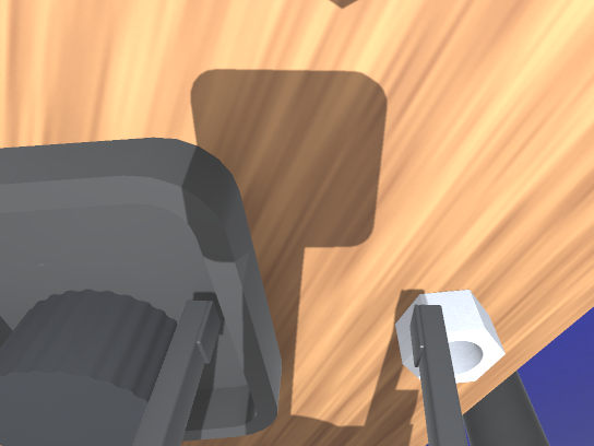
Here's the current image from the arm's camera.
| the tray at (145, 256) offset from the jaw tips along pointing direction | 0.9 cm |
| fingertip distance (the nut at (459, 327)) | 4.9 cm |
| left/right shift for the cap at (81, 370) | Left by 6.4 cm |
| end effector approach offset of the point at (69, 49) | 1.9 cm |
| side offset from the jaws to the tray at (145, 256) | Left by 5.3 cm |
| the point at (440, 243) depth along approach from the gripper tips | 1.8 cm |
| the point at (440, 243) sideways distance from gripper | Right by 4.2 cm |
